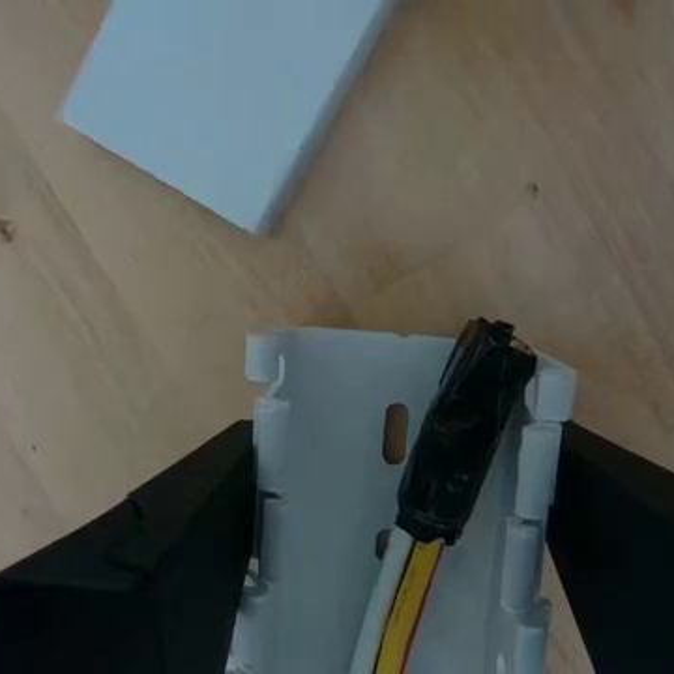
- Checking: how far is the white slotted channel near (352, 467) from my camera right now? Report lengths in cm. No need to be exact.
- Around 10 cm.
